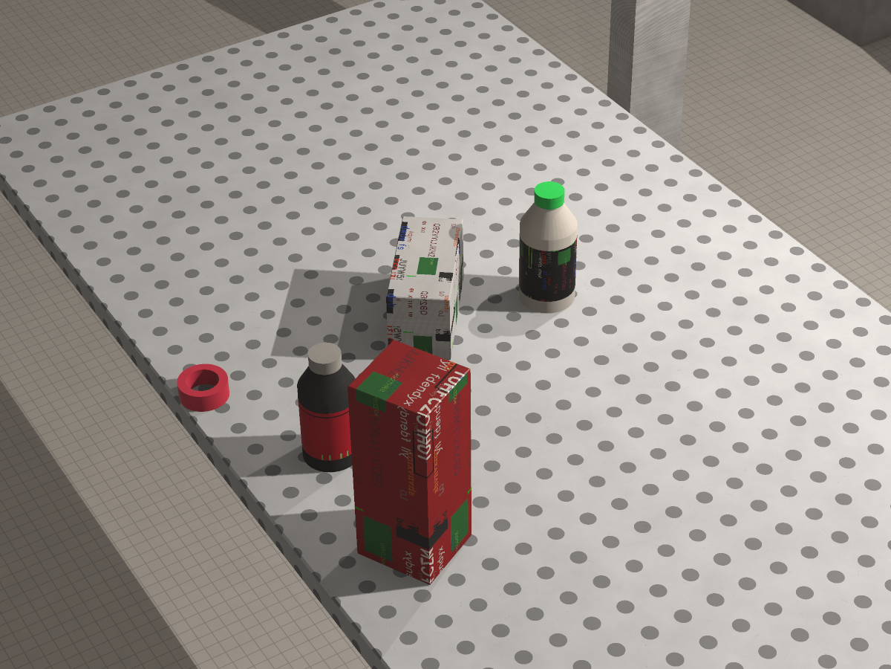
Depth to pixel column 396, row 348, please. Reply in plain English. Judging by eye, pixel column 396, row 348 is 5.2 ft from the camera.
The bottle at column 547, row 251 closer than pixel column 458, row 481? no
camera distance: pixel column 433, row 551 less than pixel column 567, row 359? yes
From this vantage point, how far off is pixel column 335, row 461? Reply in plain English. Pixel column 335, row 461 appears at a camera distance of 5.8 ft.
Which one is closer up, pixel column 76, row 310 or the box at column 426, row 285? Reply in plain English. Between pixel column 76, row 310 and the box at column 426, row 285, the one closer to the camera is the box at column 426, row 285.
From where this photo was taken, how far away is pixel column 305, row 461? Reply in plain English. Along the camera's viewing axis, pixel column 305, row 461 is 5.8 ft out.
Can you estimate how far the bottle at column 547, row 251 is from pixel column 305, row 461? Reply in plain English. The distance from pixel column 305, row 461 to the bottle at column 547, row 251 is 1.1 ft.
